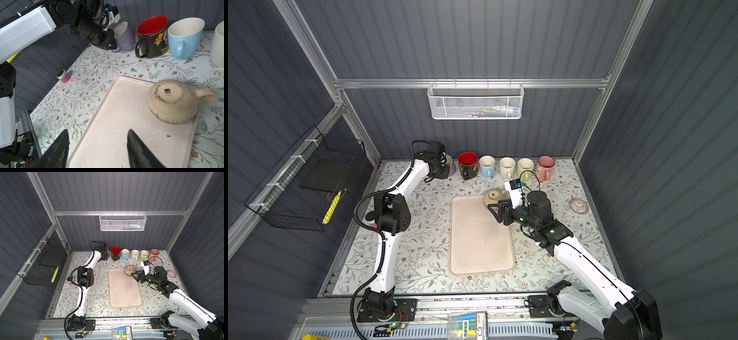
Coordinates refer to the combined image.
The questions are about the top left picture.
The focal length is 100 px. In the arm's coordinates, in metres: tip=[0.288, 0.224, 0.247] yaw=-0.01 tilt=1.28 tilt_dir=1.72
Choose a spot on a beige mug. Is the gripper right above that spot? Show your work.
Beige mug: at (172, 102)
Going straight down, the gripper lands at: (141, 164)
Offset right in the image ≈ 0.102 m
Offset up in the image ≈ 0.083 m
Image right, in the arm's axes = (cos(yaw), sin(yaw)) = (cos(-0.01), sin(-0.01)) = (1.000, -0.010)
Image up, in the arm's axes = (-sin(yaw), cos(yaw)) = (0.010, 1.000)
Move = offset right * image right + offset up * image up = 0.102 * (1.000, -0.010) + 0.083 * (0.010, 1.000) = (0.103, 0.082) m
New position = tip + move = (0.288, 0.224) + (0.103, 0.082) = (0.391, 0.306) m
Length of the move = sqrt(0.103^2 + 0.082^2) = 0.132 m
Lined up (within 0.02 m)? 0.132 >= 0.02, so no
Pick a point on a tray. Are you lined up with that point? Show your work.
Tray: at (114, 129)
Going straight down, the gripper lands at: (141, 164)
Offset right in the image ≈ -0.060 m
Offset up in the image ≈ 0.083 m
Image right, in the arm's axes = (cos(yaw), sin(yaw)) = (cos(-0.01), sin(-0.01)) = (1.000, -0.010)
Image up, in the arm's axes = (-sin(yaw), cos(yaw)) = (0.010, 1.000)
Move = offset right * image right + offset up * image up = -0.060 * (1.000, -0.010) + 0.083 * (0.010, 1.000) = (-0.059, 0.084) m
New position = tip + move = (0.288, 0.224) + (-0.059, 0.084) = (0.229, 0.308) m
Length of the move = sqrt((-0.059)^2 + 0.084^2) = 0.103 m
Lined up (within 0.02 m)? 0.103 >= 0.02, so no
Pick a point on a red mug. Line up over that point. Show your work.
Red mug: at (152, 37)
Going straight down, the gripper lands at: (141, 164)
Offset right in the image ≈ 0.143 m
Offset up in the image ≈ 0.307 m
Image right, in the arm's axes = (cos(yaw), sin(yaw)) = (cos(-0.01), sin(-0.01)) = (1.000, -0.010)
Image up, in the arm's axes = (-sin(yaw), cos(yaw)) = (0.010, 1.000)
Move = offset right * image right + offset up * image up = 0.143 * (1.000, -0.010) + 0.307 * (0.010, 1.000) = (0.146, 0.306) m
New position = tip + move = (0.288, 0.224) + (0.146, 0.306) = (0.434, 0.530) m
Length of the move = sqrt(0.146^2 + 0.306^2) = 0.339 m
Lined up to begin with (within 0.02 m)? 0.339 >= 0.02, so no
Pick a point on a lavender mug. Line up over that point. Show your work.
Lavender mug: at (124, 37)
Going straight down, the gripper lands at: (141, 164)
Offset right in the image ≈ 0.058 m (measured parallel to the ground, though from here the point appears left of the landing spot)
Offset up in the image ≈ 0.364 m
Image right, in the arm's axes = (cos(yaw), sin(yaw)) = (cos(-0.01), sin(-0.01)) = (1.000, -0.010)
Image up, in the arm's axes = (-sin(yaw), cos(yaw)) = (0.010, 1.000)
Move = offset right * image right + offset up * image up = 0.058 * (1.000, -0.010) + 0.364 * (0.010, 1.000) = (0.062, 0.363) m
New position = tip + move = (0.288, 0.224) + (0.062, 0.363) = (0.350, 0.587) m
Length of the move = sqrt(0.062^2 + 0.363^2) = 0.368 m
Lined up to begin with (within 0.02 m)? 0.368 >= 0.02, so no
